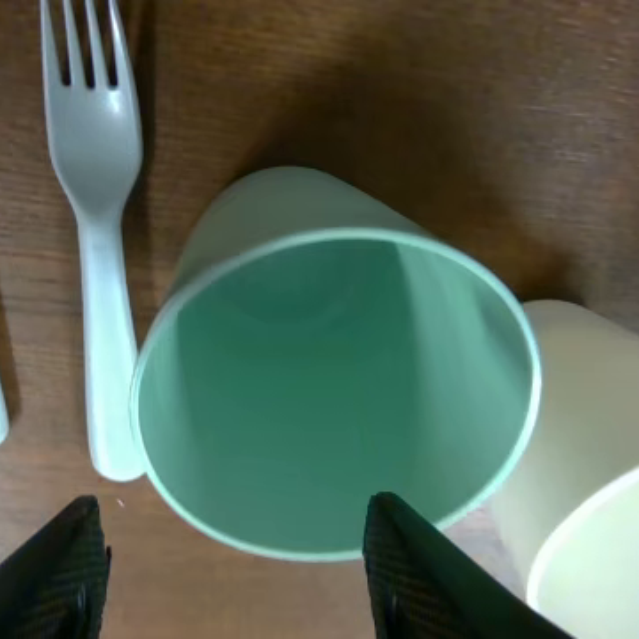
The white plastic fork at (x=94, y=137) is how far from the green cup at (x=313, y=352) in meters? 0.088
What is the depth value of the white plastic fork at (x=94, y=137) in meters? 0.158
